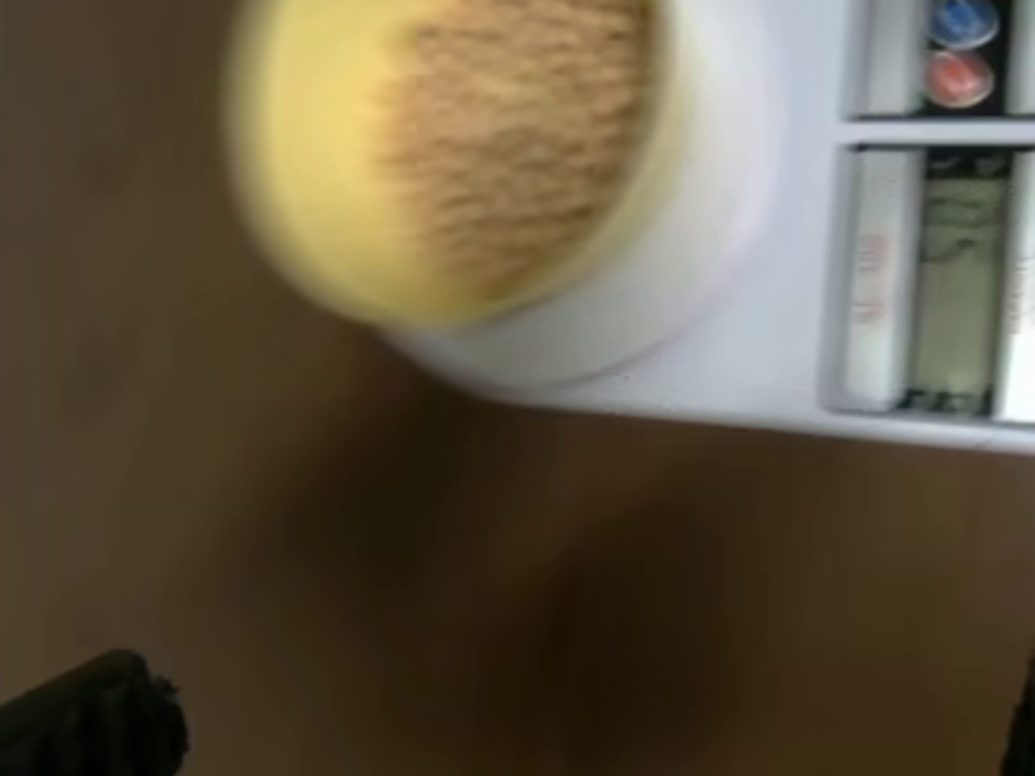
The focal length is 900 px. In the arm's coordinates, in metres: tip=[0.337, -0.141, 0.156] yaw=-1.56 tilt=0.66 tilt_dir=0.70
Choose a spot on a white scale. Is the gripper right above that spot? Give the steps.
White scale: at (859, 288)
Spot straight below the gripper: (868, 542)
Gap right in the image ≈ 0.002 m
Gap up in the image ≈ 0.066 m
Image right, in the arm's axes = (cos(yaw), sin(yaw)) = (cos(-1.56), sin(-1.56)) = (0.011, -1.000)
Image up, in the arm's axes = (-sin(yaw), cos(yaw)) = (1.000, 0.011)
Move = gap right * image right + gap up * image up = 0.002 * (0.011, -1.000) + 0.066 * (1.000, 0.011) = (0.066, -0.001) m
Target = tip + move = (0.337, -0.141) + (0.066, -0.001) = (0.403, -0.142) m
Distance to move = sqrt(0.066^2 + (-0.001)^2) = 0.066 m
Lined up (within 0.02 m)? 0.066 >= 0.02, so no
